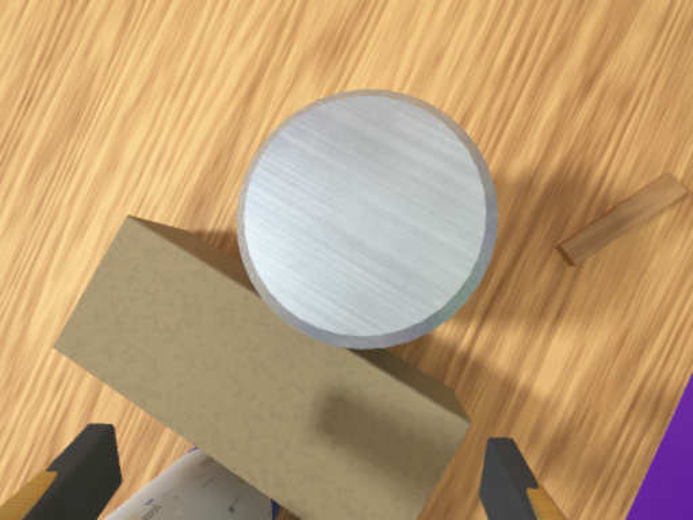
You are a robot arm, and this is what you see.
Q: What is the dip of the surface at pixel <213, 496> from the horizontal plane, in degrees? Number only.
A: 90
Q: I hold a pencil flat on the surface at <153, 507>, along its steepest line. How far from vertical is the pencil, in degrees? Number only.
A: 0
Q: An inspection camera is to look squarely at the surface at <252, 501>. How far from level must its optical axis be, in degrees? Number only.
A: 0
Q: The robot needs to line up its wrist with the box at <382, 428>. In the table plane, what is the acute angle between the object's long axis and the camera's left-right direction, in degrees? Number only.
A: 30
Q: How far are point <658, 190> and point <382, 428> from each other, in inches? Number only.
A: 6.9
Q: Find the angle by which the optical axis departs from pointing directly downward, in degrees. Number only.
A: 8
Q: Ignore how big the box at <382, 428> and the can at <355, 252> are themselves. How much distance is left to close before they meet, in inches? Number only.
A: 0.3
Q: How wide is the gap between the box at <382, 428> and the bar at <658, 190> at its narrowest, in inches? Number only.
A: 3.4
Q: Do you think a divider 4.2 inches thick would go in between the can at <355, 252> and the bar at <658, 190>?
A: no
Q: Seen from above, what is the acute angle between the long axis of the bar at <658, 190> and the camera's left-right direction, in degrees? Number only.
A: 35
